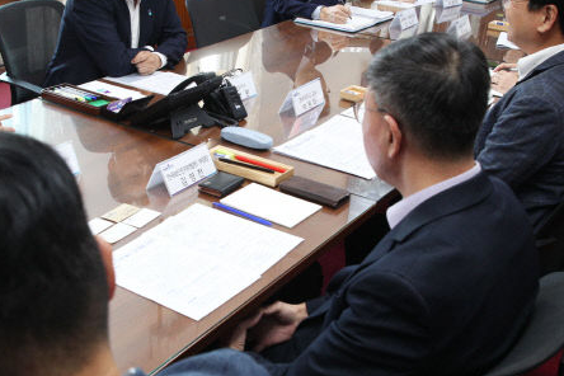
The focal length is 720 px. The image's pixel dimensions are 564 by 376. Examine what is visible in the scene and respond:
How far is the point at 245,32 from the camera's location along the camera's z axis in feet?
12.3

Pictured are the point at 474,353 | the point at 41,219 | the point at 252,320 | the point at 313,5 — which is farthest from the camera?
the point at 313,5

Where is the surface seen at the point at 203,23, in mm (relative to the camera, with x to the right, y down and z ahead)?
(-377, -795, 3450)

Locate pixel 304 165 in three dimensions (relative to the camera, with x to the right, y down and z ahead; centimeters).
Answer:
(6, -6, 208)

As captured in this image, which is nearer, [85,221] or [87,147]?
[85,221]

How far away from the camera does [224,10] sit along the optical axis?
3.60 m

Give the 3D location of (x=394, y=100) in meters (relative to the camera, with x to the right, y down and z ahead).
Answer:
(0.21, -0.16, 1.37)

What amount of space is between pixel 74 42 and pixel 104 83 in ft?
1.08

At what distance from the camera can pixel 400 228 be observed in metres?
1.32

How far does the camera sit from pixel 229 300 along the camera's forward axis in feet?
4.77

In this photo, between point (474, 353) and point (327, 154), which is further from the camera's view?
point (327, 154)

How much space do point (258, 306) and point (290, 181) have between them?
493 mm

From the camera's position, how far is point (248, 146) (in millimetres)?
2157

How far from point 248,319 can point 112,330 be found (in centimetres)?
33

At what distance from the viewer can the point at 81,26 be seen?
2.71m

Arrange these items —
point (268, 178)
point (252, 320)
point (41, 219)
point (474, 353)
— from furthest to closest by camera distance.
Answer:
point (268, 178), point (252, 320), point (474, 353), point (41, 219)

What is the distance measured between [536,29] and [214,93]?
100cm

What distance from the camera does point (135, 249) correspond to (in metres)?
1.59

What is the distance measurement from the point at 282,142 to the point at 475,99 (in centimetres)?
95

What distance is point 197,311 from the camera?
141 centimetres

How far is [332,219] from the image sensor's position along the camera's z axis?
1801mm

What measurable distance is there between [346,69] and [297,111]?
635 mm

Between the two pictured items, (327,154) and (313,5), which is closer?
(327,154)
